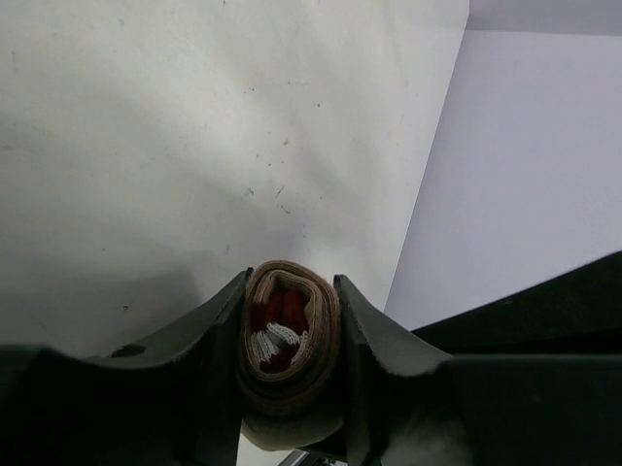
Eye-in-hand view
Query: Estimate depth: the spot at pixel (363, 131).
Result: Approx. 31.9 cm
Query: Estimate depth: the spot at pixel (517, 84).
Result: Approx. 68.4 cm
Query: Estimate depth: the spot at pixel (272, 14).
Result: Approx. 16.6 cm
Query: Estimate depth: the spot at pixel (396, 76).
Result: Approx. 36.3 cm
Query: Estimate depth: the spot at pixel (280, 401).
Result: Approx. 10.2 cm
